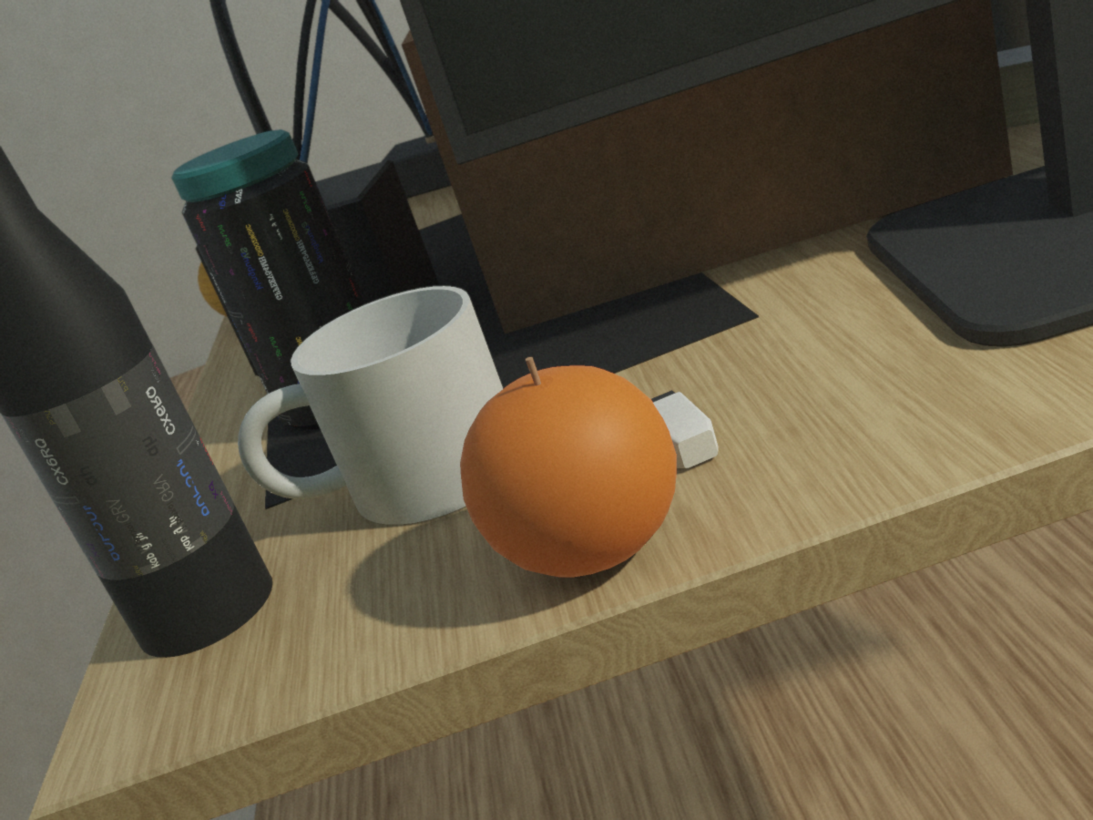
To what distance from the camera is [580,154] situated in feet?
1.981

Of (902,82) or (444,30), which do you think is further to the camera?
(902,82)

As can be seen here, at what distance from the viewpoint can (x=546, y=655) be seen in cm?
38.8

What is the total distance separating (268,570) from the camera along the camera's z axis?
0.477 m

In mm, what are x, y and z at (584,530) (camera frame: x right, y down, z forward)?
(13, 41, 371)

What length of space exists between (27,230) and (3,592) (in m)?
0.695

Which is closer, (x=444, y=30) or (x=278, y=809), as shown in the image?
(x=444, y=30)

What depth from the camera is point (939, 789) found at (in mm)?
1090

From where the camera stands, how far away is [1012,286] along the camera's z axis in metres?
0.482

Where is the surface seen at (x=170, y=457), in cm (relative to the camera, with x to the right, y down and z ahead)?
(-14.4, 1.8, 42.3)

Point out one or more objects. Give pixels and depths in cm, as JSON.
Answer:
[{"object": "mug", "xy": [385, 404], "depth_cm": 45.5}]

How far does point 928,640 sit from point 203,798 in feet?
3.450

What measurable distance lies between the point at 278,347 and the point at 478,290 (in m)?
0.186

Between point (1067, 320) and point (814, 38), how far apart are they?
0.159 meters

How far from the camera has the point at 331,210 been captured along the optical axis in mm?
655

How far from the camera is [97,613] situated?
1.141 meters

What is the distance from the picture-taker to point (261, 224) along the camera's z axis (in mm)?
551

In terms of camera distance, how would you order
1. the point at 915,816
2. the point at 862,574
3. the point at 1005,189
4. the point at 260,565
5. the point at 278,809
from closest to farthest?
1. the point at 862,574
2. the point at 260,565
3. the point at 1005,189
4. the point at 915,816
5. the point at 278,809
